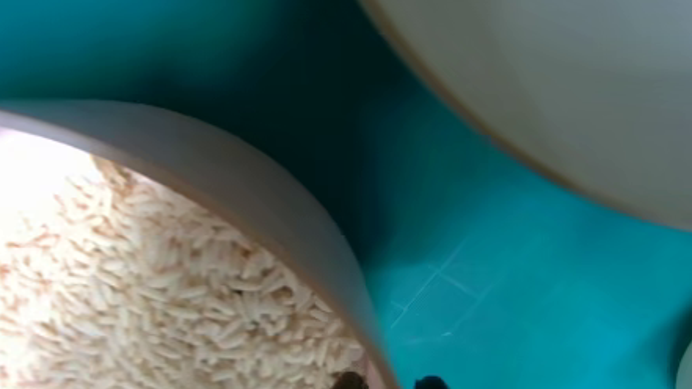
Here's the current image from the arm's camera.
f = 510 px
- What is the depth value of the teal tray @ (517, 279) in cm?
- 11.3 centimeters
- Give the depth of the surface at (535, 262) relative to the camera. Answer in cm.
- 11.1 centimeters
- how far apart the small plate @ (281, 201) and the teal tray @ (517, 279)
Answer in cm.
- 5.7 centimeters
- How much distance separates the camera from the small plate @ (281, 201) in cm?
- 9.3 centimeters
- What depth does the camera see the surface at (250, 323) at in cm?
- 10.4 centimeters
